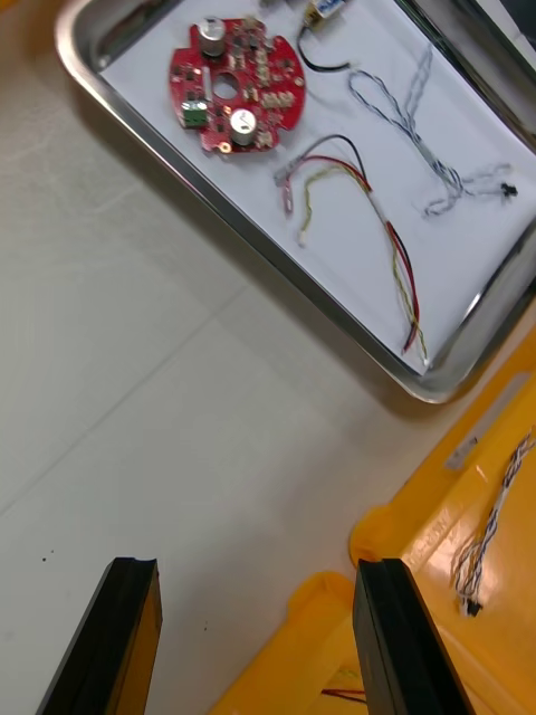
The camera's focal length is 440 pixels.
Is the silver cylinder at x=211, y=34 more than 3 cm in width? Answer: no
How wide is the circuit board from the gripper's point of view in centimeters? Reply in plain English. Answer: The width across the circuit board works out to 8.8 cm.
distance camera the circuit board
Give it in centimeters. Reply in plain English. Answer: The circuit board has a depth from the camera of 28.7 cm.
